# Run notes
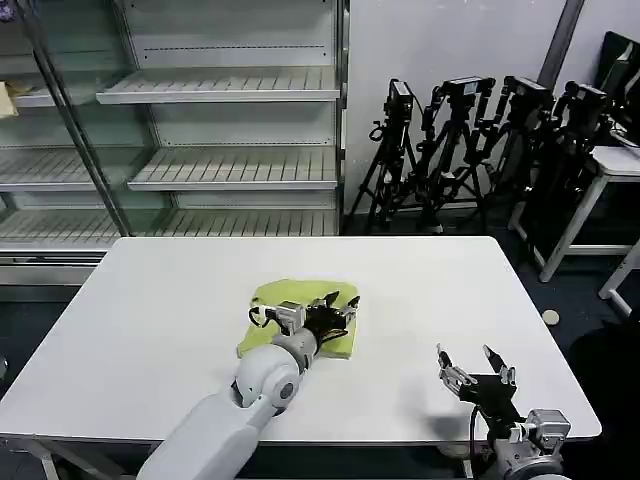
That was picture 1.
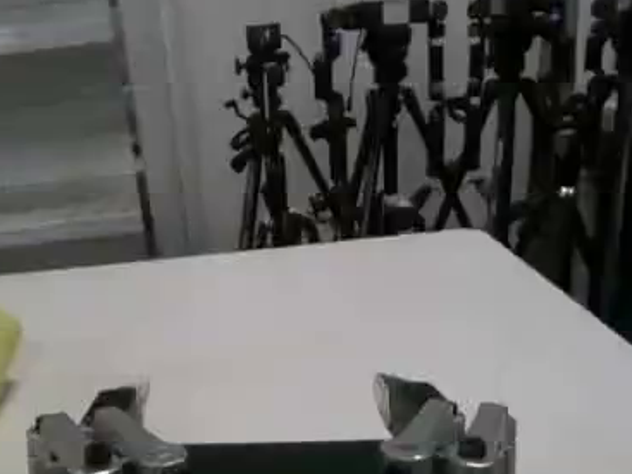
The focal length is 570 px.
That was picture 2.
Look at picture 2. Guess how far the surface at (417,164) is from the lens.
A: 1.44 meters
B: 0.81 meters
A: 1.44 meters
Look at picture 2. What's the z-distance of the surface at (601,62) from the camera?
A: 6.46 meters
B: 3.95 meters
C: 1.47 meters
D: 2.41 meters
C: 1.47 meters
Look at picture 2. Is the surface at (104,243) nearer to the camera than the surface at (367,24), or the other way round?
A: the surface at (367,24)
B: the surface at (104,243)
A: the surface at (367,24)
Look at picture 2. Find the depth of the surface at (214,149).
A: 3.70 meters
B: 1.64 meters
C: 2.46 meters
B: 1.64 meters
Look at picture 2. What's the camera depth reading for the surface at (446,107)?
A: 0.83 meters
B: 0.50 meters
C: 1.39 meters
C: 1.39 meters
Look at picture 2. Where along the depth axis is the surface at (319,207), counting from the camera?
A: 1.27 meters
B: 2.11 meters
A: 1.27 meters
